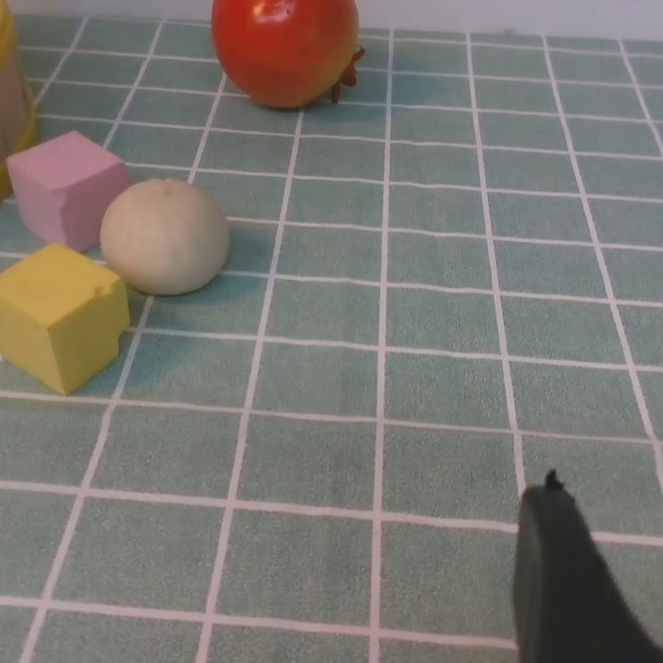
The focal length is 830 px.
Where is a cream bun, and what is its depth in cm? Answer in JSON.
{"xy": [164, 237], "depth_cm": 32.9}
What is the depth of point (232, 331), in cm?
33.7
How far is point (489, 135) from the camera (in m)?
0.455
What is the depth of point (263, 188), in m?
0.412
